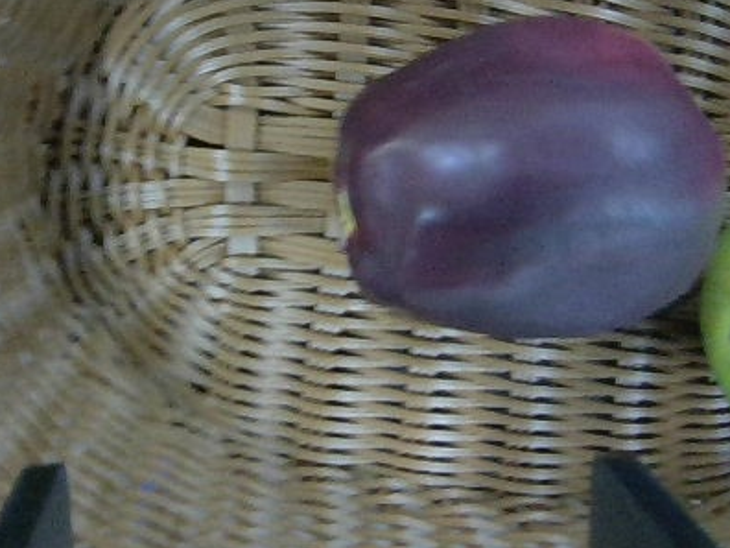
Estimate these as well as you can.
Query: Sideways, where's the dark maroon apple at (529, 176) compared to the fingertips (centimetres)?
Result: right: 4.6
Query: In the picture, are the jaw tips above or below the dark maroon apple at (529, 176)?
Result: below
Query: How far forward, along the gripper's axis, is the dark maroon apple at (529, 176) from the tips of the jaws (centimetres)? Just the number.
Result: 3.1
